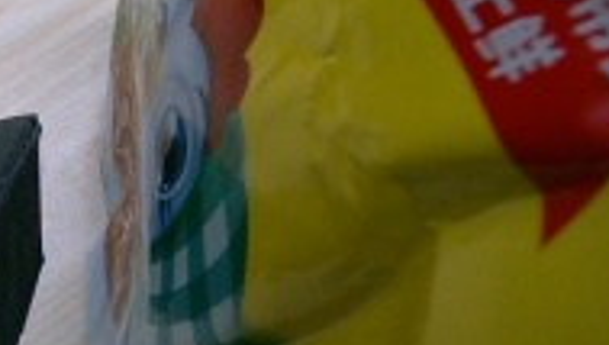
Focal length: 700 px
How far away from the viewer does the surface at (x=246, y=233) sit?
about 2.7 inches

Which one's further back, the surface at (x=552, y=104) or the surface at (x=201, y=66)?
the surface at (x=201, y=66)

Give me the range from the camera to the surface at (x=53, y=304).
about 5.6 inches

